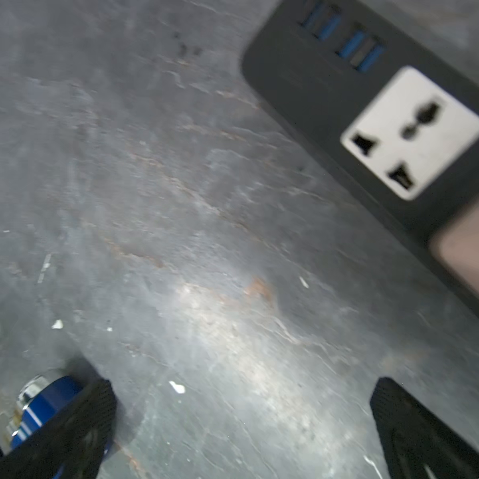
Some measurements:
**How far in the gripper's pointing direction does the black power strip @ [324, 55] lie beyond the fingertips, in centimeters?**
Roughly 6.7 cm ahead of the tips.

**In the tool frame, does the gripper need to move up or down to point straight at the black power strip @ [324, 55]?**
The gripper should go up.

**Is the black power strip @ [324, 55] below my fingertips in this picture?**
No.

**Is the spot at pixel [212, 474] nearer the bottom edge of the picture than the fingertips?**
Yes.

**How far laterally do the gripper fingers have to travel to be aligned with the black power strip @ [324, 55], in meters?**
0.032 m to the right, roughly.

